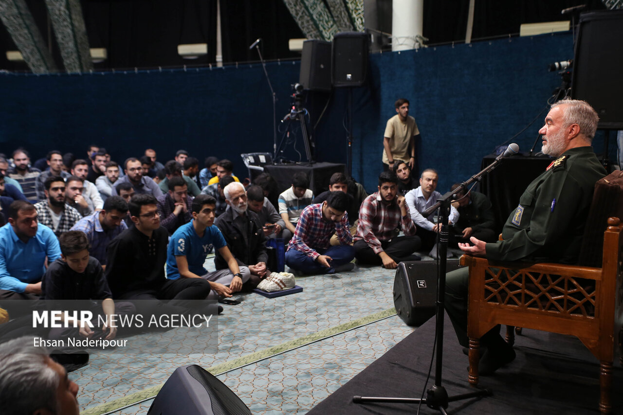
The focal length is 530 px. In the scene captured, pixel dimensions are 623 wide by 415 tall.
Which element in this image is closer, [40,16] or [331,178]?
[331,178]

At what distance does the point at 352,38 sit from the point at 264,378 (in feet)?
17.9

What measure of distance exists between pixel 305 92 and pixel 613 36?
4.80 m

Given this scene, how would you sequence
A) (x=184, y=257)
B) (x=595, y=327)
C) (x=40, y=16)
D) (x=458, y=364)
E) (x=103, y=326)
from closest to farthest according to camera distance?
1. (x=595, y=327)
2. (x=458, y=364)
3. (x=103, y=326)
4. (x=184, y=257)
5. (x=40, y=16)

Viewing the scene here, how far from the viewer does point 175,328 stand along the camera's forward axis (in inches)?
140

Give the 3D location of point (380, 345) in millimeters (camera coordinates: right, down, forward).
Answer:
(411, 819, 3162)

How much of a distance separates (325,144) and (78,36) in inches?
212

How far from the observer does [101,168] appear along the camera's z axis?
283 inches

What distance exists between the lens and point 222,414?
4.02ft

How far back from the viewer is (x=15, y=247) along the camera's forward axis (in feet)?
11.3

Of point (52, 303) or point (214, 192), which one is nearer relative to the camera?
point (52, 303)

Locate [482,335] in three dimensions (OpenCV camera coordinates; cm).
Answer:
(78, 59, 243)

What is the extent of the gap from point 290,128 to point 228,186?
4077mm

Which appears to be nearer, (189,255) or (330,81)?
(189,255)

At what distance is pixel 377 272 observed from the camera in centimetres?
491

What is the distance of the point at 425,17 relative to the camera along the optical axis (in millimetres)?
9281

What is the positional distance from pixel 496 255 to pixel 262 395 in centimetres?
127

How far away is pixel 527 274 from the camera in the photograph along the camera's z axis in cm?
231

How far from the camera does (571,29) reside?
6.34 metres

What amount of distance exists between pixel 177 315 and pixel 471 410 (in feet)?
6.81

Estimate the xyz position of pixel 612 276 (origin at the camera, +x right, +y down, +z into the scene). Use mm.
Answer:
(1201, 276, 2133)

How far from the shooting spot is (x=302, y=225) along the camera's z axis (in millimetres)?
4828

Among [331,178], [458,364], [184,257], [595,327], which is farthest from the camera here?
[331,178]
